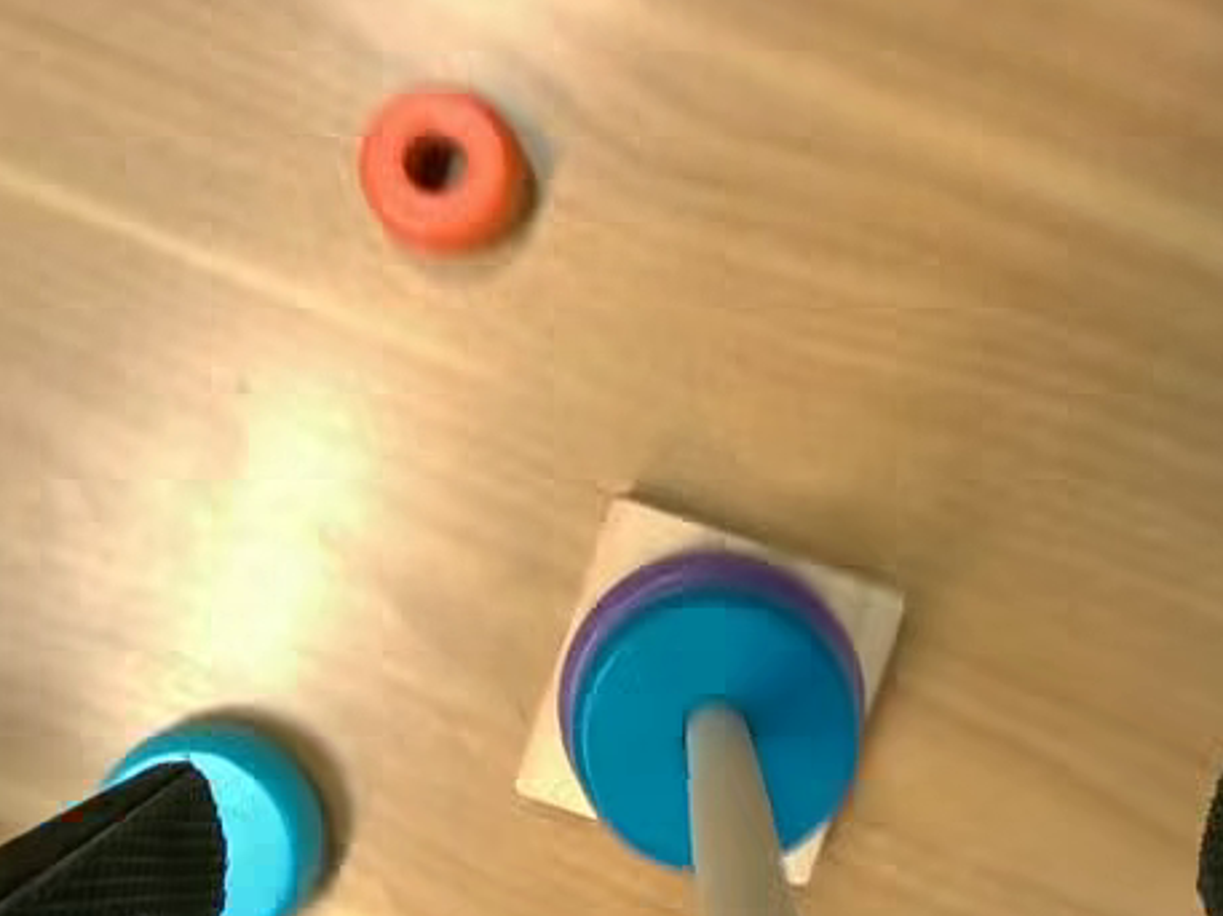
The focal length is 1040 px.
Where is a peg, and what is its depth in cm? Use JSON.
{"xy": [745, 893], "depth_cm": 14.4}
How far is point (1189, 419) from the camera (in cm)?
30.3
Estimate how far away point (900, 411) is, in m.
0.300
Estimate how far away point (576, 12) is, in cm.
29.4
